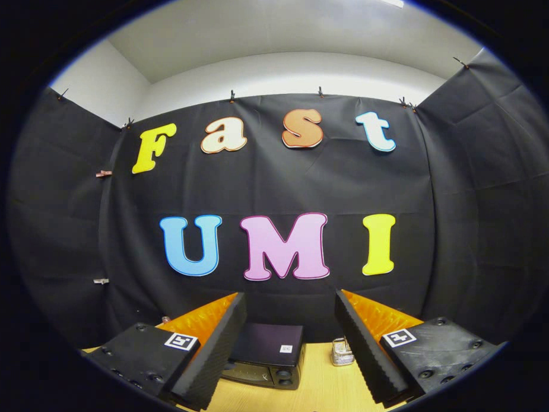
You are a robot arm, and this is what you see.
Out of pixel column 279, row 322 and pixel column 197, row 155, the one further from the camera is pixel column 197, row 155.
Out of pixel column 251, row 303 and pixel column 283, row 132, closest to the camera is pixel column 251, row 303.
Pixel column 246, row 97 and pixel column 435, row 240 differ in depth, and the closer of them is pixel column 435, row 240.
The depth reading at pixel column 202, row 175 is 87.5 cm.
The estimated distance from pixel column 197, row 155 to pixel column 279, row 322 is 98.2 cm.
